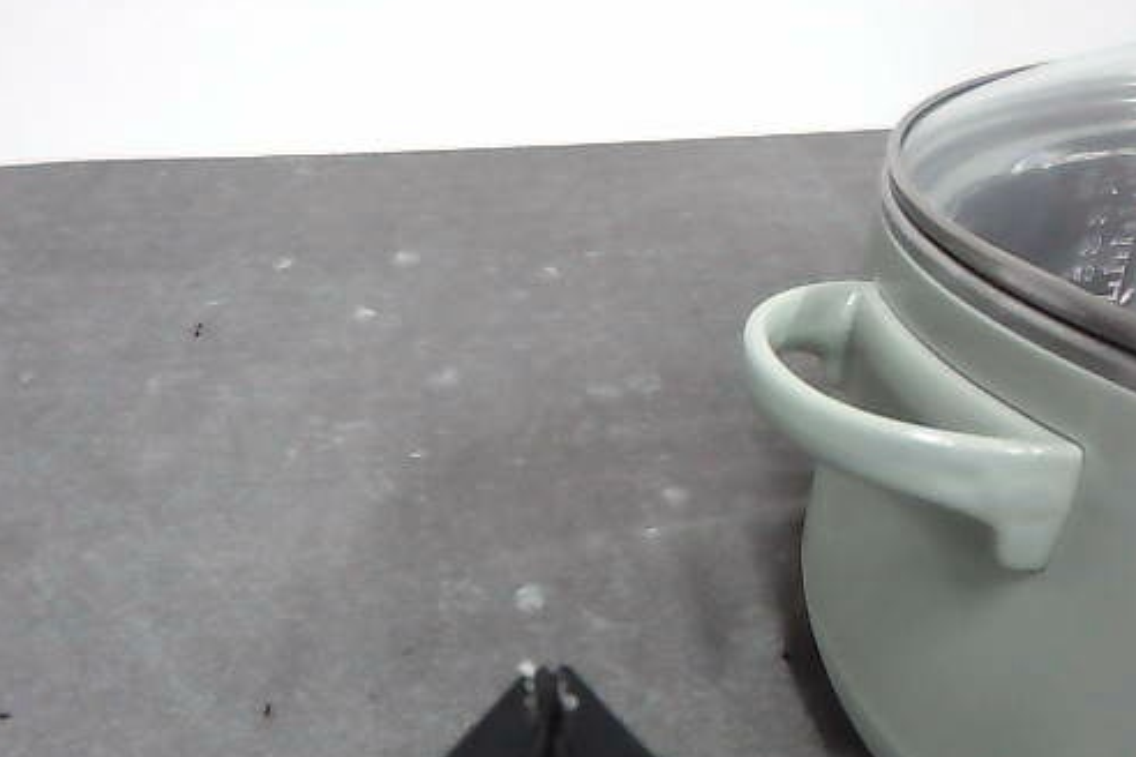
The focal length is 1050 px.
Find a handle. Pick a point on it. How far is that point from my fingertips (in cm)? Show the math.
Where the fingertips would meet: at (547, 702), depth ≈ 13.3 cm
Handle: at (1010, 476), depth ≈ 16.7 cm
Ahead = object depth - fingertip depth = 16.7 - 13.3 = 3.4 cm
Right of the fingertips ≈ 7.3 cm
Down from the fingertips ≈ -2.9 cm
Straight-line distance = √(ahead² + right² + down²) = √(3.4² + 7.3² + (-2.9)²) = 8.6 cm
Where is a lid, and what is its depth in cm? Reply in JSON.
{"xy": [1097, 183], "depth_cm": 28.8}
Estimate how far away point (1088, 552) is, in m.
0.169
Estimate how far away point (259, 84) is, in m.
0.686
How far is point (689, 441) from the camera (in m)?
0.400
